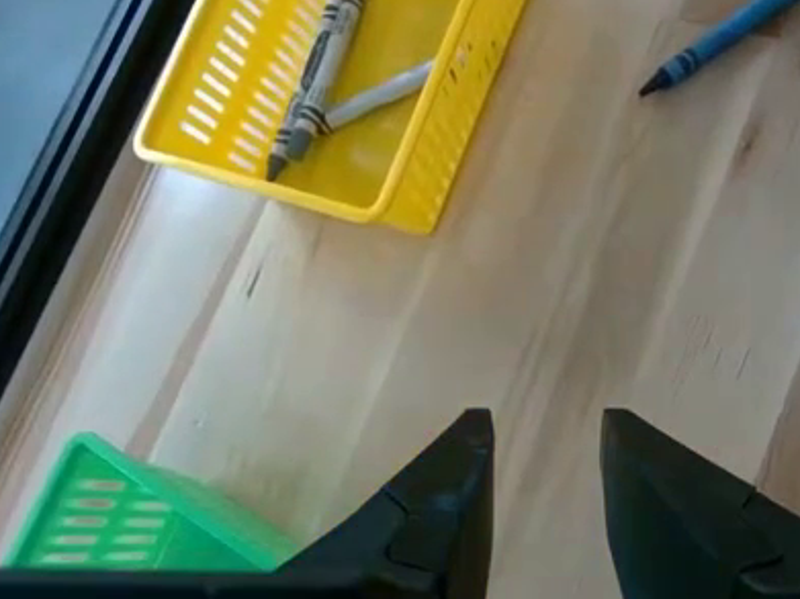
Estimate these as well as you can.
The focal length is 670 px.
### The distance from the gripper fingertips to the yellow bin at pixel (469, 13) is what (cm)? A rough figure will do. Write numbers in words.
Sixteen centimetres

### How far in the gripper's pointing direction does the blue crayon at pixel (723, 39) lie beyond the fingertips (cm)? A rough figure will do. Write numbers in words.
Sixteen centimetres

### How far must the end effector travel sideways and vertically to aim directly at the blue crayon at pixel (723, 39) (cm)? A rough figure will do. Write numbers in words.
Right seven centimetres; up seven centimetres

